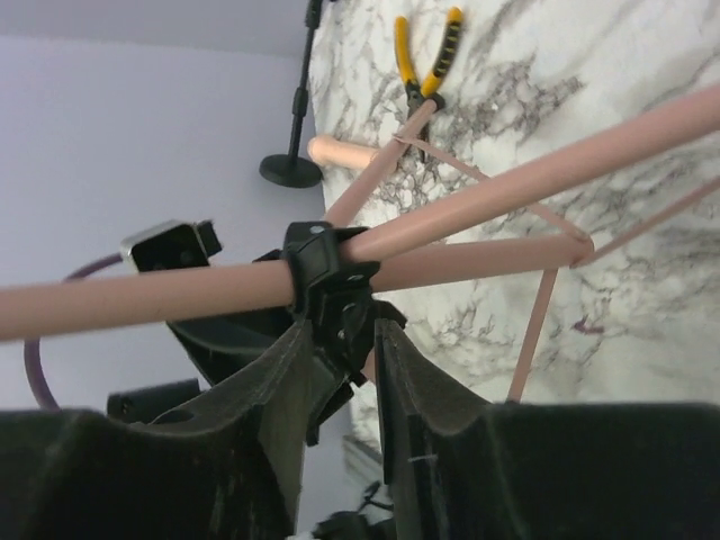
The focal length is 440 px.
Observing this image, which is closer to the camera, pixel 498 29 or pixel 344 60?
pixel 498 29

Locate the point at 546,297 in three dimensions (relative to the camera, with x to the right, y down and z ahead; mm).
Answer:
(107, 14, 258)

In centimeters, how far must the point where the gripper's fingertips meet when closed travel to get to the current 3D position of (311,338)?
1.8

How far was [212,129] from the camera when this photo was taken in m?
0.786

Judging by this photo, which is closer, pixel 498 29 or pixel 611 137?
pixel 611 137

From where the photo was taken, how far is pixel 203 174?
77.3 centimetres

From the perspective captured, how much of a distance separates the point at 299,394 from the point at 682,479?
0.372ft

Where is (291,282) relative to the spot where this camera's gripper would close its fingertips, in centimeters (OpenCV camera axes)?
(-2.2, -1.6, 2.5)

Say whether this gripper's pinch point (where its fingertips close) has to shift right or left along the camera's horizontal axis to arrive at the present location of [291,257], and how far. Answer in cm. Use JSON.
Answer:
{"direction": "left", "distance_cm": 2.3}

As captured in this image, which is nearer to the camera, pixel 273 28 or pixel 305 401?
pixel 305 401

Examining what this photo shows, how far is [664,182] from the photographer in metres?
0.257

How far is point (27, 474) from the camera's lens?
33 millimetres

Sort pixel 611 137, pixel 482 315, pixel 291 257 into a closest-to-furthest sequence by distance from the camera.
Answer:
pixel 611 137
pixel 291 257
pixel 482 315

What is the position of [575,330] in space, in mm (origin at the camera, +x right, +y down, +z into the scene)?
(158, 42, 326)

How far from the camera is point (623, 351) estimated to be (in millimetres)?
292

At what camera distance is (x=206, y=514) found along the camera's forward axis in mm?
61

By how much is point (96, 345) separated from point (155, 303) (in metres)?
0.645

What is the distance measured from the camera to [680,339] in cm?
25.8

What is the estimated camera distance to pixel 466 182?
0.425 m

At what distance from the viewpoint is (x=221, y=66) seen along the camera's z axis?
80.2cm

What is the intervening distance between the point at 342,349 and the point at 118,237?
0.670 metres

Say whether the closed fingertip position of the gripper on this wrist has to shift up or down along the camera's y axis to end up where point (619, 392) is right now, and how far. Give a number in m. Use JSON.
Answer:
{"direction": "down", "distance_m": 0.062}

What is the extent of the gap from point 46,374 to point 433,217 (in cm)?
73.2

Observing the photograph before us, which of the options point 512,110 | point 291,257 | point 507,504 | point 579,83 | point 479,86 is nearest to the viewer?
point 507,504

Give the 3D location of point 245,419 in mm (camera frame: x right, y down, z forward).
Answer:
(-20, 25, 76)

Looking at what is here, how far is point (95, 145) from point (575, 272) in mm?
741

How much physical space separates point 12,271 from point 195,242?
1.856 feet
